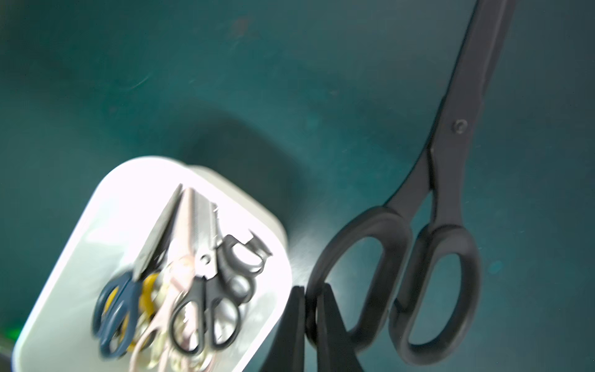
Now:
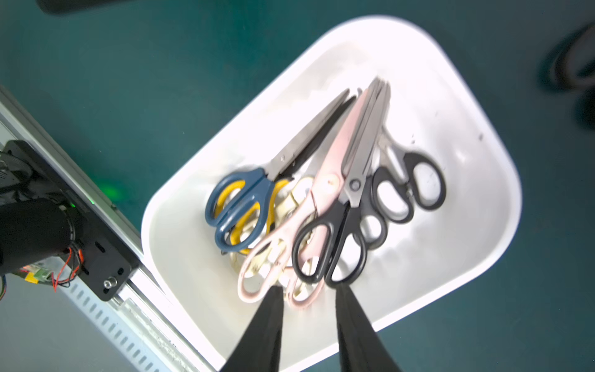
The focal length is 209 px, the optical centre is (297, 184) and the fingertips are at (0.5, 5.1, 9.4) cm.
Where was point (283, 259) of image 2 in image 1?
[167, 344]
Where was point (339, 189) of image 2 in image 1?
[194, 267]
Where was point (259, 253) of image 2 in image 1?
[144, 348]
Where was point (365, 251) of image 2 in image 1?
[239, 307]
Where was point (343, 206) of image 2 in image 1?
[201, 281]
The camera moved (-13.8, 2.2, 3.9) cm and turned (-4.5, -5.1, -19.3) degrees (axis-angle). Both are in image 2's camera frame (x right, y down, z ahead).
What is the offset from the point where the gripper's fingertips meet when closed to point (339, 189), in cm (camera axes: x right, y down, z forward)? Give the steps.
In image 1: (194, 267)
Lens distortion: small
Without the rotation = (194, 267) rotated by (4.5, 5.1, 19.3) degrees = (200, 213)
Shift in x = 200 − 339 = -139 px
Pixels from centre = 200 − 297 = -97 px
Depth = (focal length × move right − pixels from centre × move ahead) / shift = (209 × (-13.8) − (-97) × 3.9) / (-139) = (-2884.2 − (-378.3)) / (-139) = -2505.9 / (-139) = 18.0 cm
Right of the camera = (x − centre x) × depth / focal length = (339 − 297) × 18.0 / 209 = 3.6 cm
Down from the camera = (y − centre y) × depth / focal length = (189 − 184) × 18.0 / 209 = 0.4 cm
From the fingertips = (right, down, depth) − fingertips = (3.6, 0.4, 18.0) − (0.5, 5.1, 9.4) = (3.1, -4.7, 8.6) cm
Would closing now pinch that exact spot? no
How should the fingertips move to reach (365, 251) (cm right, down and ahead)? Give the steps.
In image 1: (239, 307)
Lens distortion: small
Without the rotation = (239, 307) rotated by (4.5, 5.1, 19.3) degrees = (228, 262)
Shift in x = 228 − 365 = -137 px
Pixels from centre = 228 − 297 = -69 px
Depth = (focal length × move right − pixels from centre × move ahead) / shift = (209 × (-13.8) − (-69) × 3.9) / (-137) = (-2884.2 − (-269.1)) / (-137) = -2615.1 / (-137) = 19.1 cm
Right of the camera ≈ 6.2 cm
Down from the camera ≈ 5.8 cm
From the fingertips = (right, down, depth) − fingertips = (6.2, 5.8, 19.1) − (0.5, 5.1, 9.4) = (5.7, 0.7, 9.7) cm
Would closing now pinch that exact spot? no
